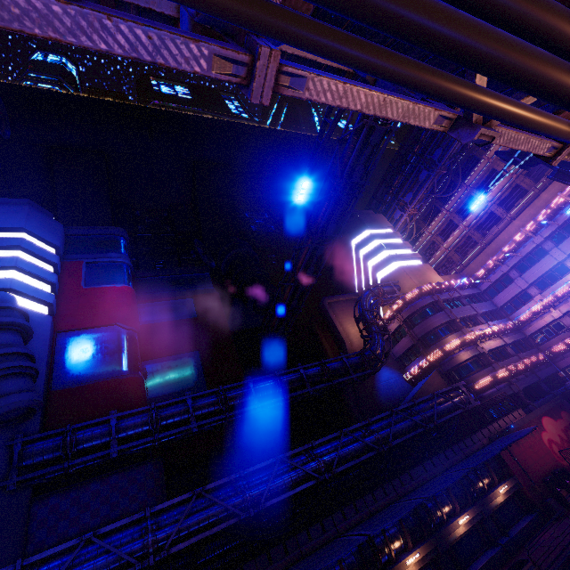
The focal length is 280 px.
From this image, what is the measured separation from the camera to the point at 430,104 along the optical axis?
304 cm

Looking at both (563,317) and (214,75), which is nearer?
(214,75)

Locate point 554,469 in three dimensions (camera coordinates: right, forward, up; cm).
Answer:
(2285, 2417, -1567)

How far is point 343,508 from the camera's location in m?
18.5

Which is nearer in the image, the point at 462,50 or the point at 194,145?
the point at 462,50

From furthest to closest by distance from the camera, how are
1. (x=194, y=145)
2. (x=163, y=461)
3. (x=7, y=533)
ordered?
1. (x=194, y=145)
2. (x=163, y=461)
3. (x=7, y=533)

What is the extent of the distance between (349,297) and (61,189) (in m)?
54.7

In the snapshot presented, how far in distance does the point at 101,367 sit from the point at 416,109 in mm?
28135

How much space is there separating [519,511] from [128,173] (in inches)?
2960

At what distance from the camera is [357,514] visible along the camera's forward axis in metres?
18.2

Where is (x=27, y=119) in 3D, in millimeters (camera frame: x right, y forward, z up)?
(-43651, 48250, 27970)

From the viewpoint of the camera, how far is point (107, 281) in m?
29.6

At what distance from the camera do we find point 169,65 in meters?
1.91

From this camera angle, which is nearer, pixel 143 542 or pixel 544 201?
pixel 143 542

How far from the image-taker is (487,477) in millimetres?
22656

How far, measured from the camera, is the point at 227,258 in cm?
5219

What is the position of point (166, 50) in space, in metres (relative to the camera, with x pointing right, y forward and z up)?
(-0.77, 1.85, 1.52)

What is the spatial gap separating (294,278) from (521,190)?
40.2 metres

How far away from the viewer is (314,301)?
231ft

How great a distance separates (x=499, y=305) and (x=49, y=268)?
177 feet

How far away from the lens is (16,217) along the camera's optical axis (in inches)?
1077

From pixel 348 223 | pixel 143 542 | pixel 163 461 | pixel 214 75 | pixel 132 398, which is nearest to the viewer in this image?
pixel 214 75

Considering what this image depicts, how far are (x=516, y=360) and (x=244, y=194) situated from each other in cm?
6386
